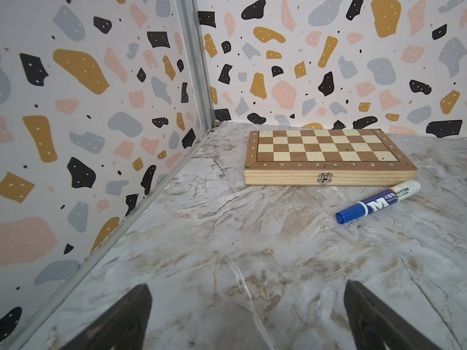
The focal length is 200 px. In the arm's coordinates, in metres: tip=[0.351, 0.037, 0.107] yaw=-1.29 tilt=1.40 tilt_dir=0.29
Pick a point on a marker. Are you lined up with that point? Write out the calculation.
Marker: pixel (399, 192)
Where the gripper would land if it went straight down: below the picture
Error right in the picture ≈ 0.187 m
Error up in the picture ≈ 0.147 m
Picture right, in the arm's axes = (cos(yaw), sin(yaw)) = (cos(-1.29), sin(-1.29)) = (0.277, -0.961)
Picture up, in the arm's axes = (-sin(yaw), cos(yaw)) = (0.961, 0.277)
Move = error right × picture right + error up × picture up = 0.187 × (0.277, -0.961) + 0.147 × (0.961, 0.277) = (0.193, -0.139) m
Target = tip + move = (0.351, 0.037) + (0.193, -0.139) = (0.544, -0.102) m
Distance to move = √(0.193² + (-0.139)²) = 0.238 m
Lined up (within 0.02 m)? 0.238 ≥ 0.02, so no
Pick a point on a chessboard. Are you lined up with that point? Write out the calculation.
Chessboard: pixel (346, 157)
Where the gripper would land if it went straight down: below the picture
Error right in the picture ≈ 0.144 m
Error up in the picture ≈ 0.213 m
Picture right, in the arm's axes = (cos(yaw), sin(yaw)) = (cos(-1.29), sin(-1.29)) = (0.277, -0.961)
Picture up, in the arm's axes = (-sin(yaw), cos(yaw)) = (0.961, 0.277)
Move = error right × picture right + error up × picture up = 0.144 × (0.277, -0.961) + 0.213 × (0.961, 0.277) = (0.245, -0.079) m
Target = tip + move = (0.351, 0.037) + (0.245, -0.079) = (0.596, -0.042) m
Distance to move = √(0.245² + (-0.079)²) = 0.257 m
Lined up (within 0.02 m)? 0.257 ≥ 0.02, so no
